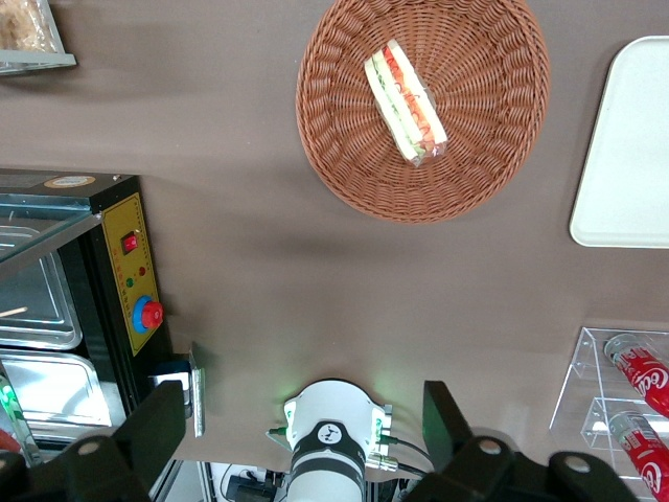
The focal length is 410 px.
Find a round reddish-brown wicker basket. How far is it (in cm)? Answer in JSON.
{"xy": [482, 157], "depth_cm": 53.3}
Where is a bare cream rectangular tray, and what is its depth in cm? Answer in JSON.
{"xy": [627, 157], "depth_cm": 53.2}
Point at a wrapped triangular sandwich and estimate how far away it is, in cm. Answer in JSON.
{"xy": [406, 100], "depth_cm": 44.4}
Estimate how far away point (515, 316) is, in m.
0.652
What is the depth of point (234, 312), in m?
0.697
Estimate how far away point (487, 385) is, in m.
0.717
